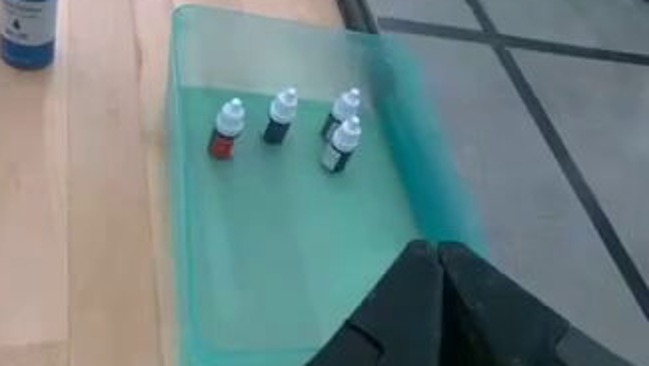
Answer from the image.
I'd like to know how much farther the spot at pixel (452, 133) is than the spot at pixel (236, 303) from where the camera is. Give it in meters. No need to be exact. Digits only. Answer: 1.6
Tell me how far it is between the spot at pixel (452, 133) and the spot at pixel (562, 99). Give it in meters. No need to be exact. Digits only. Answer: 0.6
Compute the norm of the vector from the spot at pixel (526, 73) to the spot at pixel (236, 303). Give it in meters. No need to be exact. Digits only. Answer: 2.2
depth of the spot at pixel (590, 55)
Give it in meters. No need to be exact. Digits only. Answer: 2.7
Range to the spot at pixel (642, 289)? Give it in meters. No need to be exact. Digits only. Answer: 1.8
